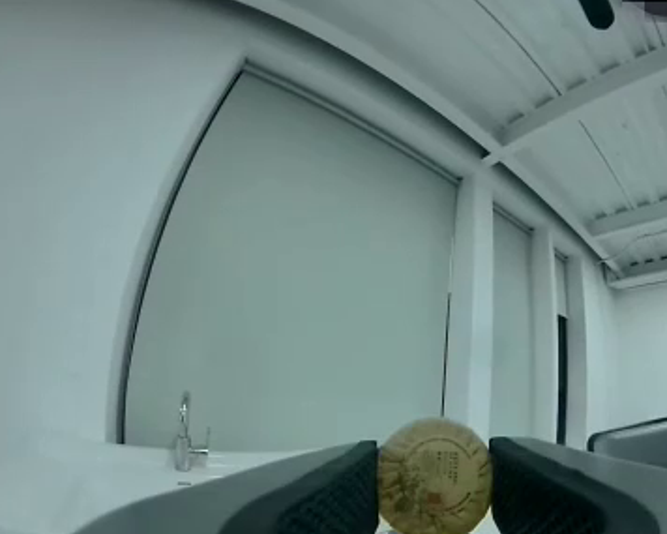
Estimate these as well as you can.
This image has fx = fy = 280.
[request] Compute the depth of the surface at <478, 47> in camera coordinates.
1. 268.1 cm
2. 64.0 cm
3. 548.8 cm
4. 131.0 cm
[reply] 4. 131.0 cm
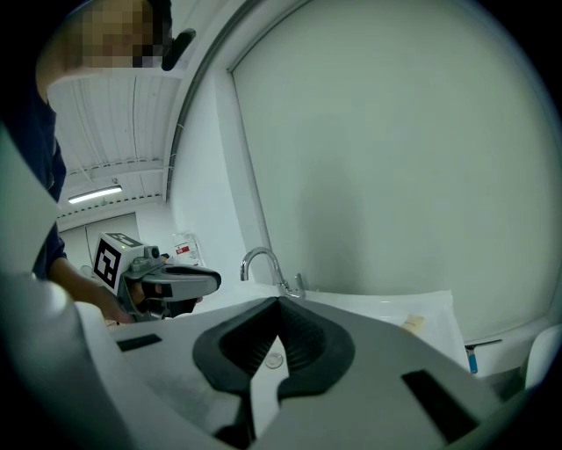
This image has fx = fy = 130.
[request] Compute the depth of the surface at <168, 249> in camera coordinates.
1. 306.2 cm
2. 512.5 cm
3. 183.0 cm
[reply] 1. 306.2 cm
